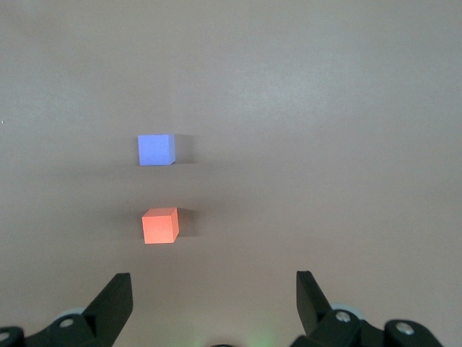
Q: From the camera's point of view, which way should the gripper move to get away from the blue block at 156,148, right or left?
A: right
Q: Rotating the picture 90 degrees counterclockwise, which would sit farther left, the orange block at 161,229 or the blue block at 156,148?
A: the blue block
